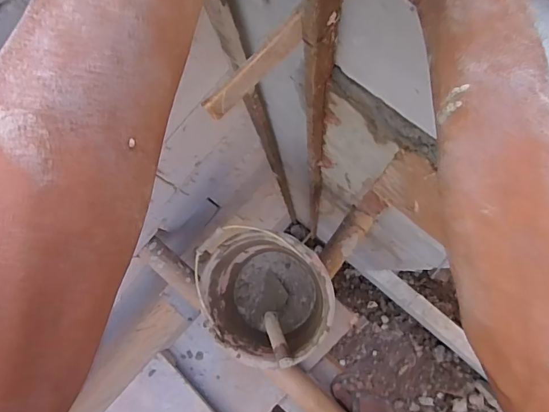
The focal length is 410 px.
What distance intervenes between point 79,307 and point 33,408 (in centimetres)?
3.3

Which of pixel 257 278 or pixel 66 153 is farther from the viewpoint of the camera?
pixel 257 278

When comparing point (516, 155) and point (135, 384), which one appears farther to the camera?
point (135, 384)

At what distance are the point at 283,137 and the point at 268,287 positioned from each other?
0.58m

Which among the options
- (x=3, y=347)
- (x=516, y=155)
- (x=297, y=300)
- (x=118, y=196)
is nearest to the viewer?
(x=3, y=347)

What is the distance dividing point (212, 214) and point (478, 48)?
118.8 cm

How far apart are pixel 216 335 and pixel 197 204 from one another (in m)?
0.41

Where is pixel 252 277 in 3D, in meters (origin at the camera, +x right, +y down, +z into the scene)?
(-0.058, 0.186, 1.048)

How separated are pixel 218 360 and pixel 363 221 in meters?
0.56

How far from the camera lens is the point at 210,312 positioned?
0.91 metres

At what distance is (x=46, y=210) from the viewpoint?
114 millimetres

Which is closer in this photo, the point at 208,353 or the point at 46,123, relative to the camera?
the point at 46,123

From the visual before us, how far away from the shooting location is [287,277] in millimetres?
1041

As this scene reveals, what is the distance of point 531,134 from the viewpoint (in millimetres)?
224

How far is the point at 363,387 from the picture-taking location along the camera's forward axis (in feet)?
3.48

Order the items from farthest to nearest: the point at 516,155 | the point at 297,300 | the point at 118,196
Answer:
the point at 297,300, the point at 516,155, the point at 118,196

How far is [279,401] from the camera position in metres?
1.06

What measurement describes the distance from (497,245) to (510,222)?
13mm

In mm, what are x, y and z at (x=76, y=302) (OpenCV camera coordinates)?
(-64, 31, 128)

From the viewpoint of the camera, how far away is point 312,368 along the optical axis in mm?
1069

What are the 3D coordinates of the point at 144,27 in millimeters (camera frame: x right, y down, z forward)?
(-42, -56, 134)

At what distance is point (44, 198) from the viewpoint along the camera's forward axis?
113mm

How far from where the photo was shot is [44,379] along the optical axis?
0.398ft
